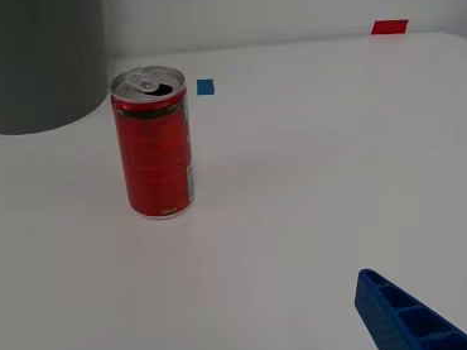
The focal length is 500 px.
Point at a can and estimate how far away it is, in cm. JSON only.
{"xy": [153, 143], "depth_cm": 33.2}
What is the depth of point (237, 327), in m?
0.29
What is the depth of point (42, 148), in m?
0.47
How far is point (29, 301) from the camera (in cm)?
31.5
